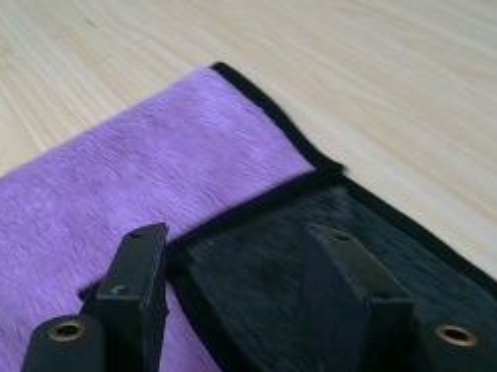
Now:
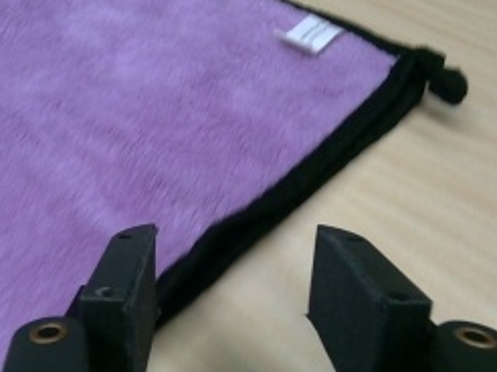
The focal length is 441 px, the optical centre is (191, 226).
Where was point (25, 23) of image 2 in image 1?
[67, 198]
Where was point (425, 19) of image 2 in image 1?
out of view
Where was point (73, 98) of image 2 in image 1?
hidden
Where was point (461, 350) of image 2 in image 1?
on the gripper
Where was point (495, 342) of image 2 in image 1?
on the gripper
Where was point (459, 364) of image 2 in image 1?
on the gripper
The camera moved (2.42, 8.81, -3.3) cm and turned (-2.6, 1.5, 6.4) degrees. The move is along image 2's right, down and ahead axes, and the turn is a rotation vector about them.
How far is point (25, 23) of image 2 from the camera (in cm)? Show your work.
Same point in image 1: (67, 198)
Lens distortion: small
Without the rotation = (67, 198) rotated by (2.6, -1.5, -6.4) degrees = (51, 192)
Shift in y = 192 - 23 = 169 px
Pixels from centre = 192 - 226 = -34 px
Depth = (focal length · move down - pixels from centre · move ahead) / shift = (441 · 8.81 - (-34) · (-3.3)) / 169 = (3885.21 - 112.2) / 169 = 3773.01 / 169 = 22.3 cm
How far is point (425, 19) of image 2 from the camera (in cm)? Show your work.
Same point in image 1: out of view, so can't triangulate
Depth by eye ≈ 22.3 cm
